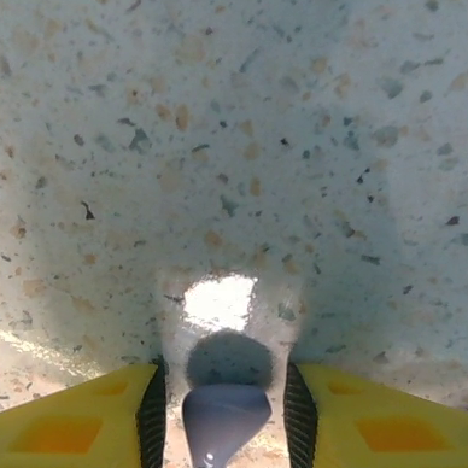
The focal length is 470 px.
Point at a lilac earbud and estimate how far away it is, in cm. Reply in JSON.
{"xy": [224, 414], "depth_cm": 8.6}
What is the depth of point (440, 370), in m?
0.089
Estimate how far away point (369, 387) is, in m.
0.077
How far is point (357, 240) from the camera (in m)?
0.077
